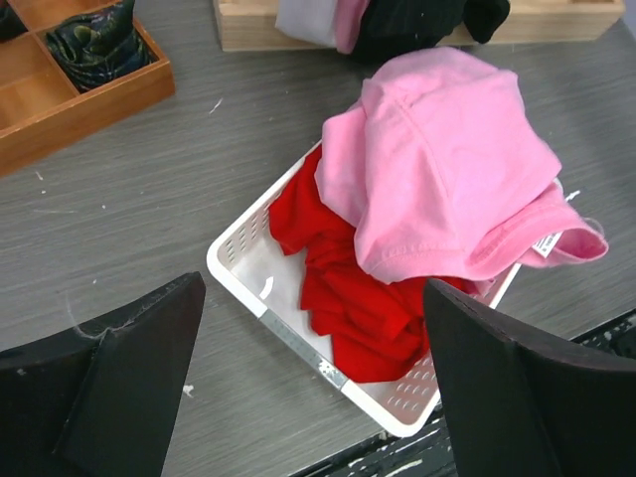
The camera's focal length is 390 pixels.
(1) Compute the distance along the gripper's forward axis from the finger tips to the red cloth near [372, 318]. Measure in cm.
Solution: 7.8 centimetres.
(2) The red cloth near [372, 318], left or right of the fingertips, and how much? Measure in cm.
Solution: 4.8 centimetres to the right.
